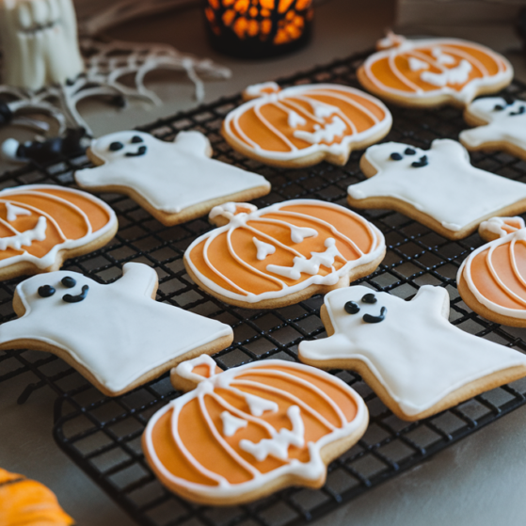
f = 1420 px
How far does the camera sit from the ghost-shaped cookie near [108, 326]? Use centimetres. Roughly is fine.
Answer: ~50 cm
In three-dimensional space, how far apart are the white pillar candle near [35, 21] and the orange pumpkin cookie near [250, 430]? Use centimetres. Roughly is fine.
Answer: ~28 cm
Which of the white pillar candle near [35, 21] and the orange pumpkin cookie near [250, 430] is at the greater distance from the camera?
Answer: The white pillar candle
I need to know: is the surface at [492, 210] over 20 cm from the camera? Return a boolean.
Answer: True
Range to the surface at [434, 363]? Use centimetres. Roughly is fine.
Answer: ~49 cm
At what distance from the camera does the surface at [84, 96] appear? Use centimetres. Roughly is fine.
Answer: ~69 cm
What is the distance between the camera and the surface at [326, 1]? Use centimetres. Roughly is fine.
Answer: ~81 cm
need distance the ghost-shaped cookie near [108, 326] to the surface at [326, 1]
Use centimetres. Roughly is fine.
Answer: ~35 cm
